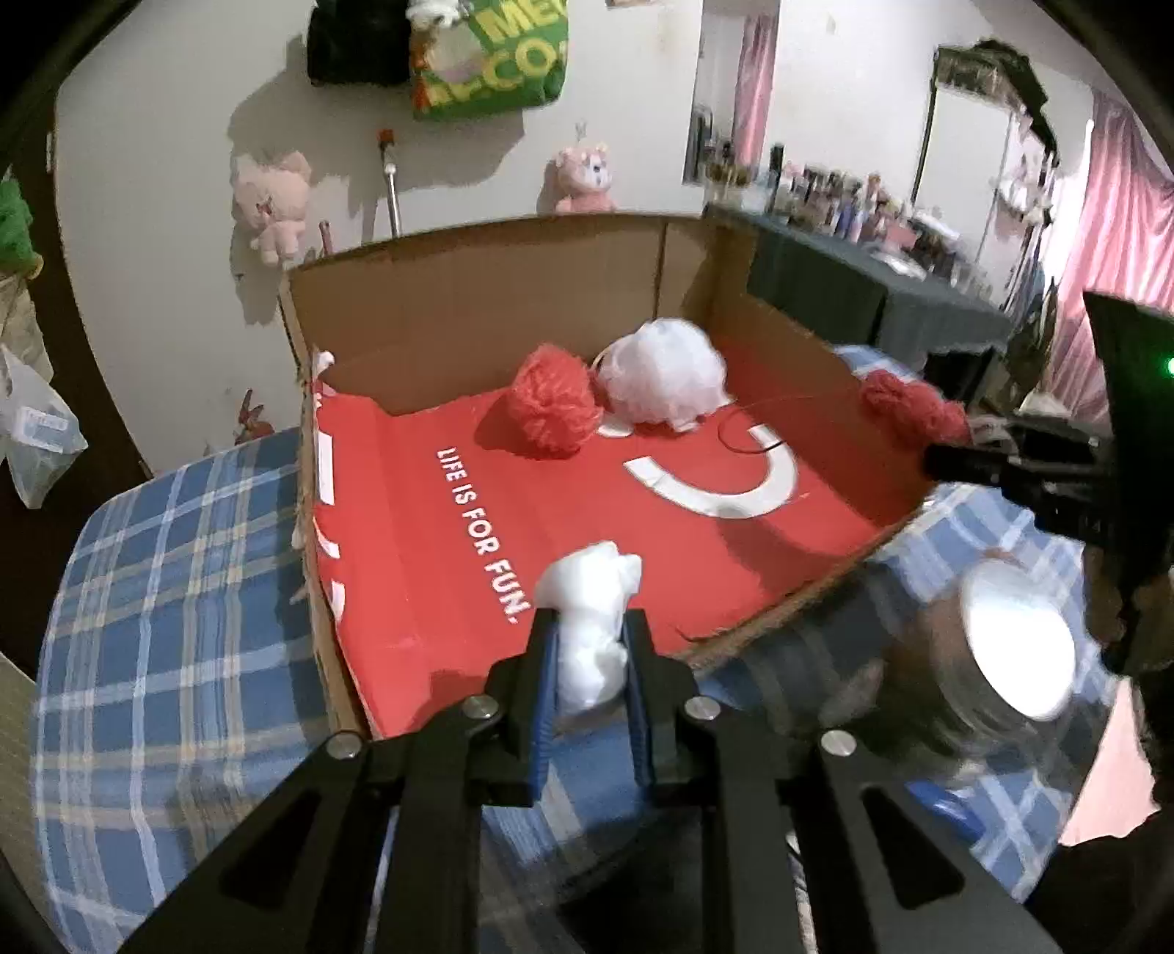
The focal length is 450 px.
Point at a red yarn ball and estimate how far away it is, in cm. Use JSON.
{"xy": [552, 405], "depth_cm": 27.4}
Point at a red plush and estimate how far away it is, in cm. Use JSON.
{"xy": [915, 412], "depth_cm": 17.2}
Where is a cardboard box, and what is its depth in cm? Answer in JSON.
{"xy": [430, 319], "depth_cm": 27.9}
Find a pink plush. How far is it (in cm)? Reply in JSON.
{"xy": [585, 177], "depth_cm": 86.2}
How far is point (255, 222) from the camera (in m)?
0.61
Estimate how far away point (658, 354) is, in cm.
28.8
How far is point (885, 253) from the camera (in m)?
1.04
